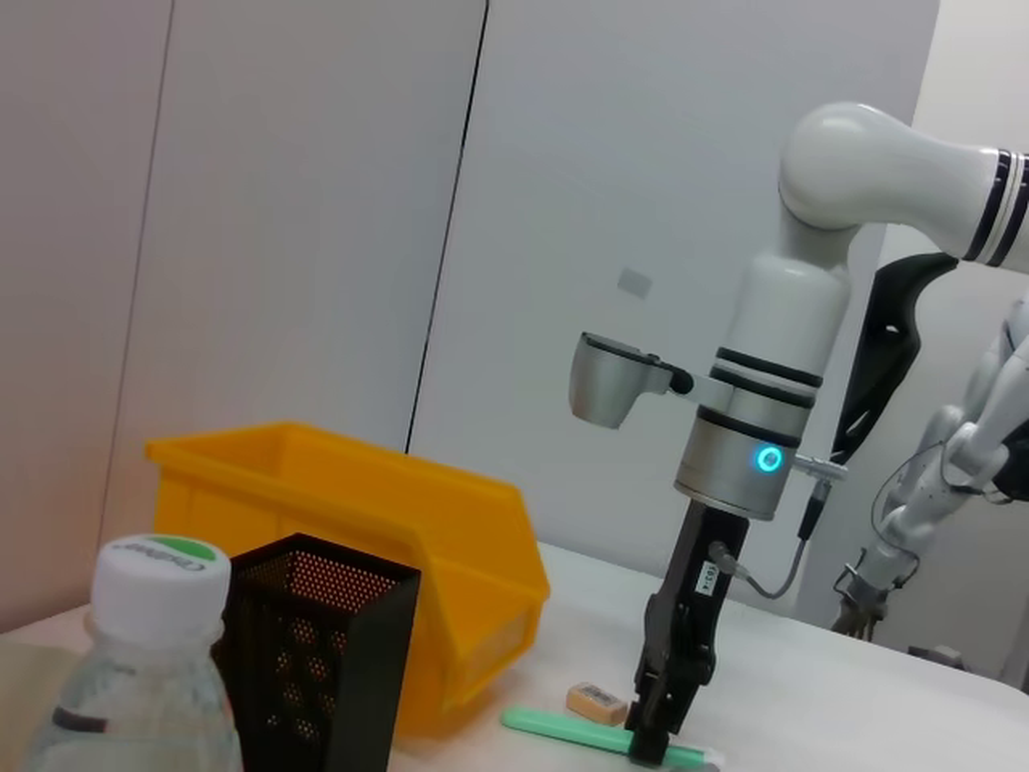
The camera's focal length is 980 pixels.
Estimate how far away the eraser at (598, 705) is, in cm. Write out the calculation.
Physical size ≈ 3.6 cm
Edges: (569, 693), (625, 716)
Size in pixels = √((625 - 569)² + (716 - 693)²) = 61 px
Distance = focal length × physical size / size in pixels = 980 × 3.6 / 61 = 57.8 cm
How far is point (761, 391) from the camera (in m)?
0.53
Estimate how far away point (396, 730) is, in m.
0.53
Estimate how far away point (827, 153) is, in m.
0.51
